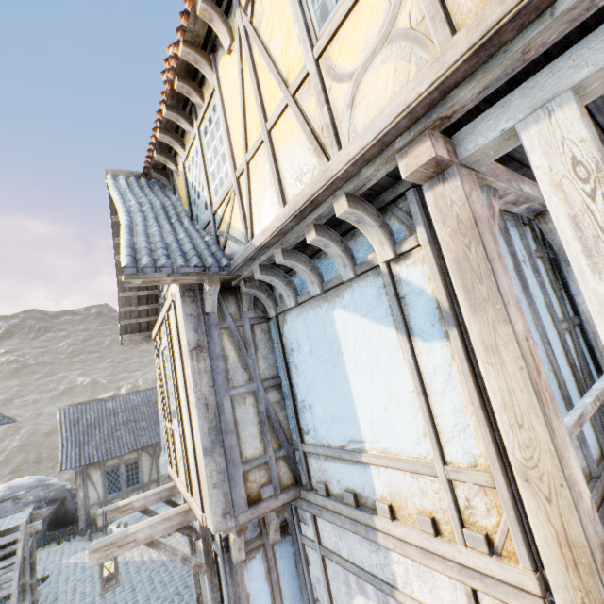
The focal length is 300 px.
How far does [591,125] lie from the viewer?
1582mm

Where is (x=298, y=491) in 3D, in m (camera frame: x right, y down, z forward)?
(-0.04, 2.46, 3.92)

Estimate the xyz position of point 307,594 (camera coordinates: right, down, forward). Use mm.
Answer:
(69, 3856, 3986)

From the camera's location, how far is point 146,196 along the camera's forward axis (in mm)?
5402

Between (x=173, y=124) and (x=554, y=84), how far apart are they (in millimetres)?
5177

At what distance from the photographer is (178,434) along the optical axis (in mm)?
4809

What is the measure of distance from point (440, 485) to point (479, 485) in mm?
361

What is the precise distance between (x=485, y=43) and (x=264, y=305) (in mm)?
3382

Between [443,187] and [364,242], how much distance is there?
932 millimetres

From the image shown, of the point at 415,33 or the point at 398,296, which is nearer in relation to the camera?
the point at 415,33

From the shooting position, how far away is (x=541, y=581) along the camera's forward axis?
1.90 meters

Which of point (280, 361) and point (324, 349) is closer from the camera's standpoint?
point (324, 349)

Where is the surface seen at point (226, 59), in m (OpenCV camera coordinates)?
(-0.94, -2.99, 3.72)

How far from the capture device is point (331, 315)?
3.33 m

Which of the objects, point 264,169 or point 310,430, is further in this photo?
point 310,430

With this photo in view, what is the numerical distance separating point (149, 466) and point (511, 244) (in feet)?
64.7

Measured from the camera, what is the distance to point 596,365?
374 centimetres

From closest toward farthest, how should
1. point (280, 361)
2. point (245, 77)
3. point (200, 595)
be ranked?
point (245, 77) < point (280, 361) < point (200, 595)

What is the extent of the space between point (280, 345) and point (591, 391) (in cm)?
326

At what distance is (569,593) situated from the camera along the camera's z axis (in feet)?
5.38

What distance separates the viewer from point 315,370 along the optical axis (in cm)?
362

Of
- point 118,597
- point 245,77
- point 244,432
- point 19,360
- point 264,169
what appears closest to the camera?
point 264,169

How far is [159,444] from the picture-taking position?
17266mm
